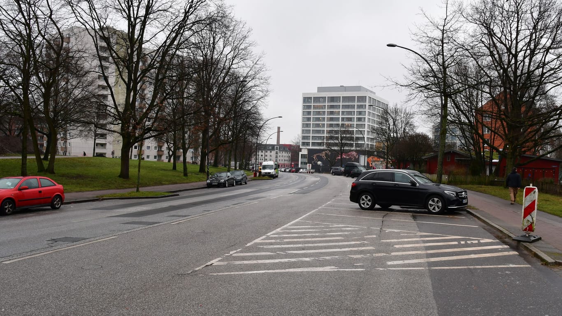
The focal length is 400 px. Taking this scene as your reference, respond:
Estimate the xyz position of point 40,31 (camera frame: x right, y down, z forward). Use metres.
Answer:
(-15.31, -8.07, 25.48)

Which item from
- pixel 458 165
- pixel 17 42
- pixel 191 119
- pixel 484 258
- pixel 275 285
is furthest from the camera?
pixel 458 165

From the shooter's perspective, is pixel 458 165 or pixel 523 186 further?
pixel 458 165

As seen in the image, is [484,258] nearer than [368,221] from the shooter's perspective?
Yes

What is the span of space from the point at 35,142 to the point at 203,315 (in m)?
33.2

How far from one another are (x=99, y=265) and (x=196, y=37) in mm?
32025

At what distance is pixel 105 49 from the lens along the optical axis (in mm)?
30906

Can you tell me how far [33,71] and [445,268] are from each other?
88.8ft

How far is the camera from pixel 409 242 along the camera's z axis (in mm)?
9172

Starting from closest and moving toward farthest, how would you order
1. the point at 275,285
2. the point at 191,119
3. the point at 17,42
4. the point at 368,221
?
the point at 275,285, the point at 368,221, the point at 17,42, the point at 191,119

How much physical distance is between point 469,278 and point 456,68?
26667 mm

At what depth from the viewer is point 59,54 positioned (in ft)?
82.2

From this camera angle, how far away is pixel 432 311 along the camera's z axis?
467 cm

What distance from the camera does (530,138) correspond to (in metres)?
27.5

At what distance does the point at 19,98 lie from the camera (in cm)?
2548

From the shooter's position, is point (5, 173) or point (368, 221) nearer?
point (368, 221)

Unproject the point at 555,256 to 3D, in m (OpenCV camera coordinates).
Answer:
(5.32, 1.91, 7.76)

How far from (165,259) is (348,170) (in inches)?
2319

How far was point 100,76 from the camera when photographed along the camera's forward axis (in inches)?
1368

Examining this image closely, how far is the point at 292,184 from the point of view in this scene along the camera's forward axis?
40250 millimetres

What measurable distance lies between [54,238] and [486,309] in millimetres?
8846

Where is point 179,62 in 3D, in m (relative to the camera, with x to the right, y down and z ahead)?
(-7.34, -6.95, 29.03)

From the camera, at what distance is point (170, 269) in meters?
6.31
